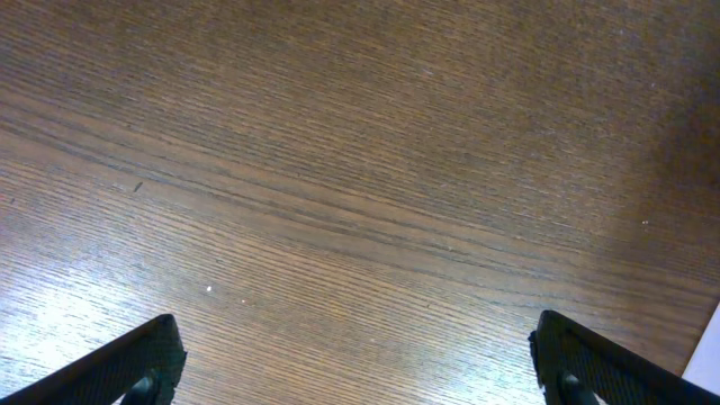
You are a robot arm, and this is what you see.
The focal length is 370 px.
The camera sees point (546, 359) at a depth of 3.5 in.
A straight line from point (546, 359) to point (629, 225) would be 4.7 in long.
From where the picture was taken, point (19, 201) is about 6.9 in away.
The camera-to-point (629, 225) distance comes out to 6.8 in.
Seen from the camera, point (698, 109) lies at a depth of 6.4 in.
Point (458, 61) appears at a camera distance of 6.4 in.
